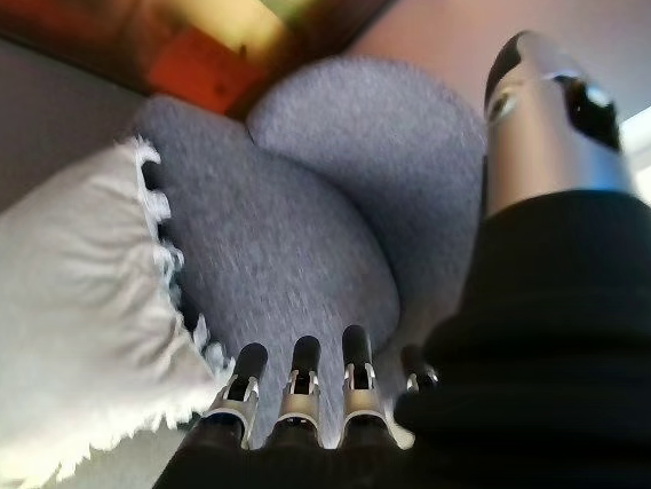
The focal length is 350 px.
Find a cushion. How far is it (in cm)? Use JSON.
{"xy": [82, 355], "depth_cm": 37.2}
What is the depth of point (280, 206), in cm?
60.3
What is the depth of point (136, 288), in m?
0.412
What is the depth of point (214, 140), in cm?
56.4
